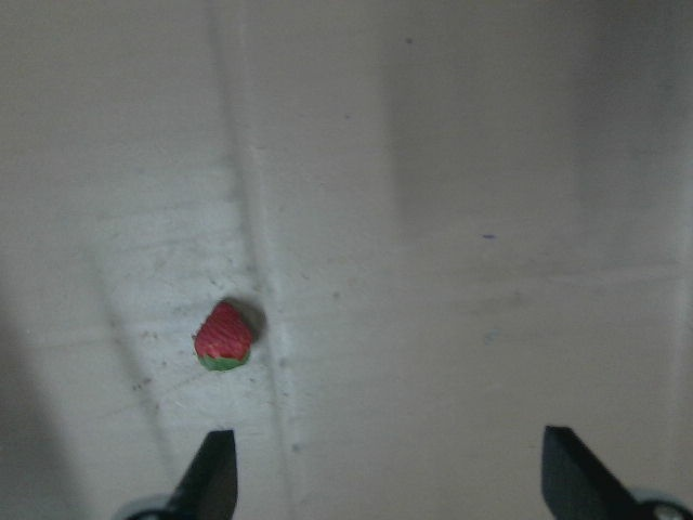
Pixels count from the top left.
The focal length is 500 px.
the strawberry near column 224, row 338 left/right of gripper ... Left
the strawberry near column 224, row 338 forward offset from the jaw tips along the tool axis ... 11.9cm
